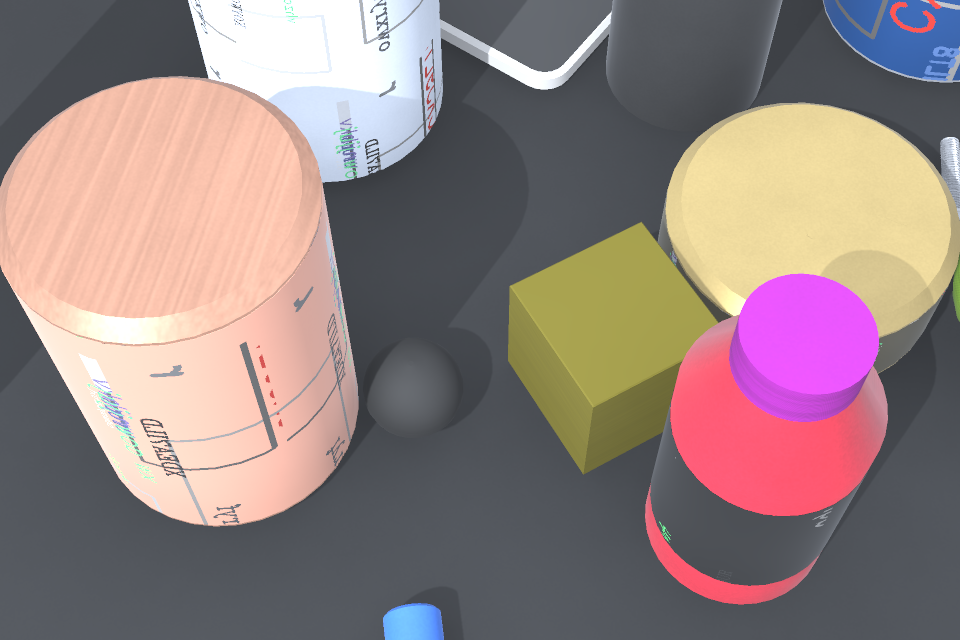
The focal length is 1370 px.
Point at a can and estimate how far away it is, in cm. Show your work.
Location: (187, 293)
Endpoints: (35, 329), (338, 276)
Size in pixels = sqrt((338 - 35)^2 + (329 - 276)^2) = 308 px
Physical size: about 7.1 cm
Distance from the camera = focal length * physical size / size in pixels = 1370 * 7.1 / 308 = 31.6 cm
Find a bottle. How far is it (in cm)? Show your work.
Location: (767, 440)
Endpoints: (668, 413), (870, 464)
Size in pixels = sqrt((870 - 668)^2 + (464 - 413)^2) = 208 px
Physical size: about 4.8 cm
Distance from the camera = focal length * physical size / size in pixels = 1370 * 4.8 / 208 = 31.6 cm
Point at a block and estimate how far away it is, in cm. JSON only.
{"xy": [605, 342], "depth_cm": 36.5}
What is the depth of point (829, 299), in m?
0.299
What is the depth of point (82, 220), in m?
0.304
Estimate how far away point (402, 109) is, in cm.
42.3
